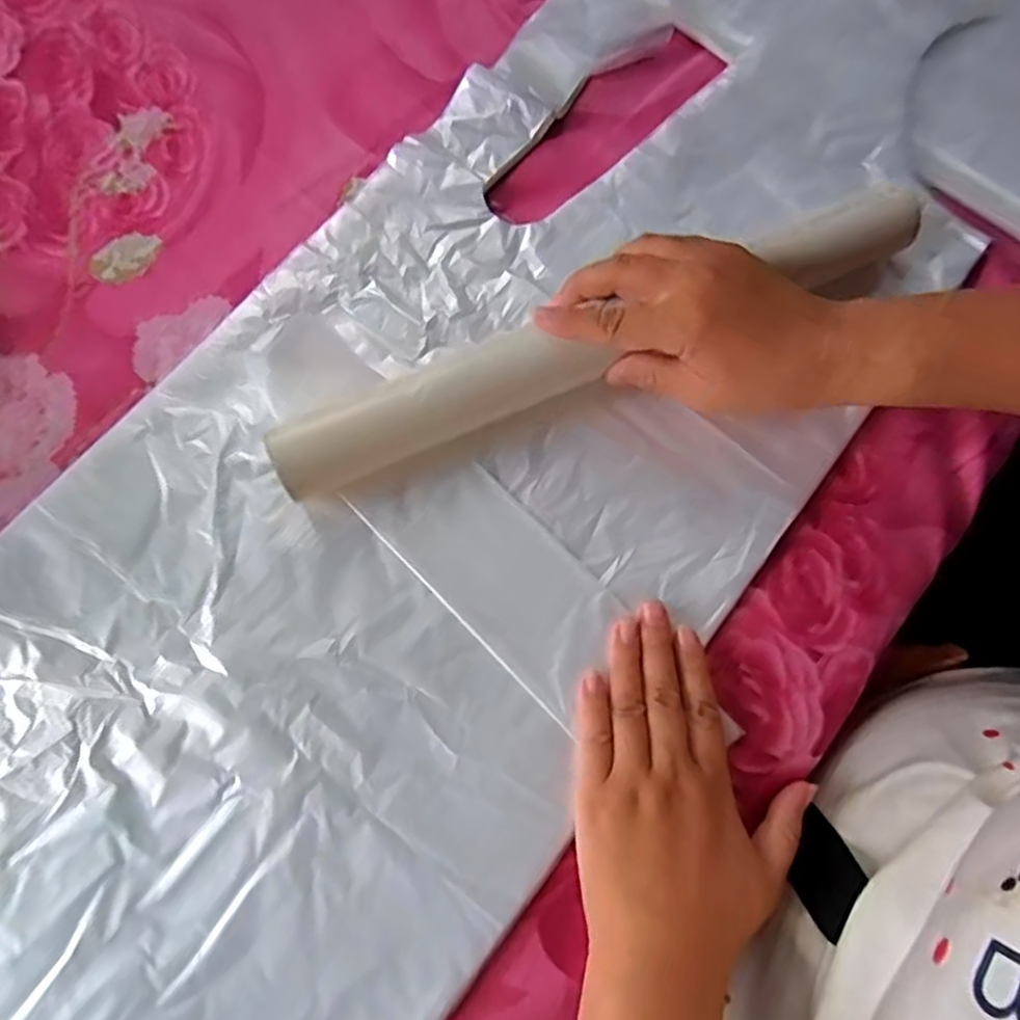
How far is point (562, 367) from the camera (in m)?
0.335
